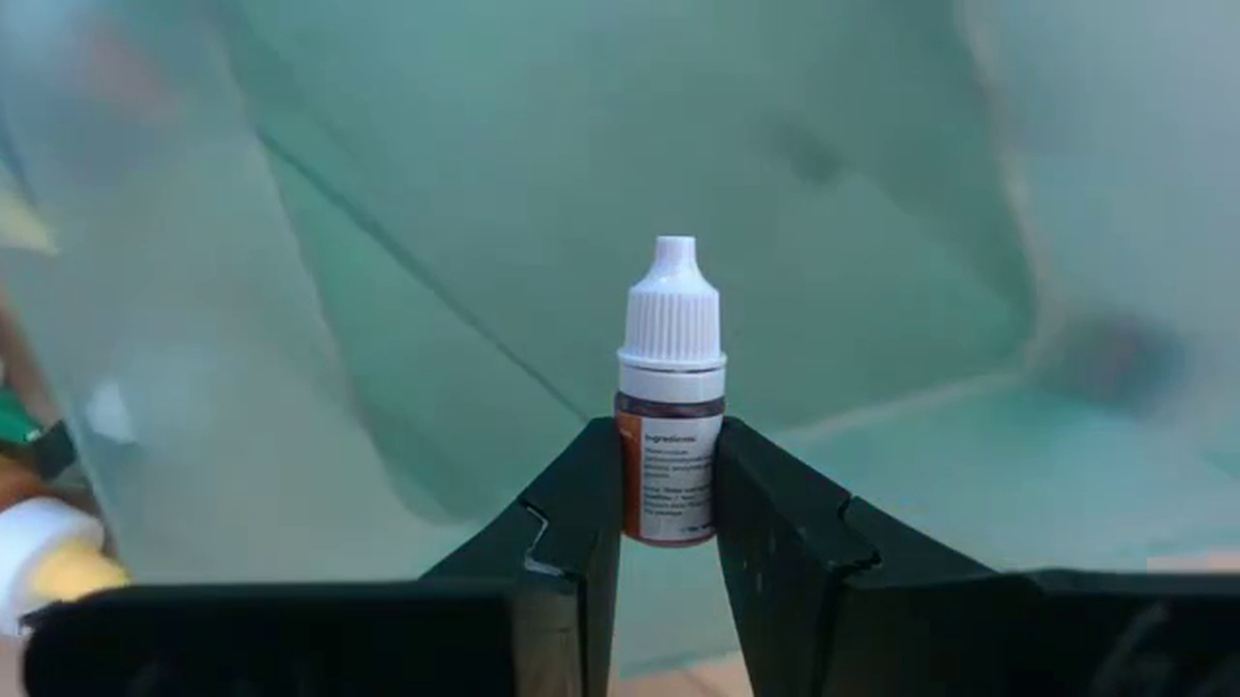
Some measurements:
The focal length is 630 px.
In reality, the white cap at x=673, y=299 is 14 millimetres wide.
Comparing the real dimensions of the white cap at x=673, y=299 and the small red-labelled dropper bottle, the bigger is the small red-labelled dropper bottle.
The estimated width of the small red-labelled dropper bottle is 16 millimetres.
